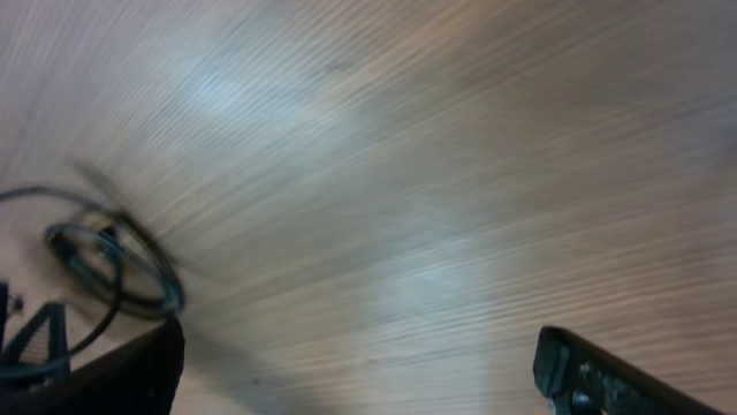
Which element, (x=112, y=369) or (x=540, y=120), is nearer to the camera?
(x=112, y=369)

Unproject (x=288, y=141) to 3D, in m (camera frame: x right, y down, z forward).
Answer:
(-0.040, -0.034, 0.194)

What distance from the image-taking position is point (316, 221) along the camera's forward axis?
0.216 meters

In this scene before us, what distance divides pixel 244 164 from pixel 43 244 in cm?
26.3

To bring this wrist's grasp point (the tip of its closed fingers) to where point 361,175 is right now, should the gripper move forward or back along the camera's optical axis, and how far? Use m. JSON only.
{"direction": "forward", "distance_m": 0.096}

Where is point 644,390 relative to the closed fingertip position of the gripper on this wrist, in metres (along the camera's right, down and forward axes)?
(0.047, -0.004, -0.032)

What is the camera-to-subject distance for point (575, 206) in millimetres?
164

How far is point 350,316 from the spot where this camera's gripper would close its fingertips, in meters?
0.161

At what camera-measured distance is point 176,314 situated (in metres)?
0.322

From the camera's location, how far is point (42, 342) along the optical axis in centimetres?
35.8

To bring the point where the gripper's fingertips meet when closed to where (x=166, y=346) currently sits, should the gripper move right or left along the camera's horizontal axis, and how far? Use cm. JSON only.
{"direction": "left", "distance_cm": 4.6}

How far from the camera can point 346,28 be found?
6.13 inches

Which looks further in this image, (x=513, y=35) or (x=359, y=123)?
(x=359, y=123)

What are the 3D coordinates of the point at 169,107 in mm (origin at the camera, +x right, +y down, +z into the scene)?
(-109, -55, 207)

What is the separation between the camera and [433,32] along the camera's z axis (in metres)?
0.146

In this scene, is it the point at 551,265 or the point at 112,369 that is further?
the point at 551,265

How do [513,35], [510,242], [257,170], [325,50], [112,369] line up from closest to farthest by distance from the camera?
[112,369] → [513,35] → [325,50] → [510,242] → [257,170]

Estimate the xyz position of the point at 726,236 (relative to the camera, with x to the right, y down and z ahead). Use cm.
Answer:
(14.7, 1.2, 15.0)

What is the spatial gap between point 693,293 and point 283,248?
21.2 cm

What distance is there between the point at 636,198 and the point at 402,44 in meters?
0.116

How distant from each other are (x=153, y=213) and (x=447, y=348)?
0.718ft

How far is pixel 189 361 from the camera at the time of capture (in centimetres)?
36.2

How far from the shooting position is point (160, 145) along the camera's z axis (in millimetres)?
224

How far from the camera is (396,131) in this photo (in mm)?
172

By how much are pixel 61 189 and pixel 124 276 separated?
8.5 centimetres

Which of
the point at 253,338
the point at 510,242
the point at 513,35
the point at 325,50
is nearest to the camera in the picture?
the point at 513,35

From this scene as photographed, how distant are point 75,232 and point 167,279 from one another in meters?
0.090
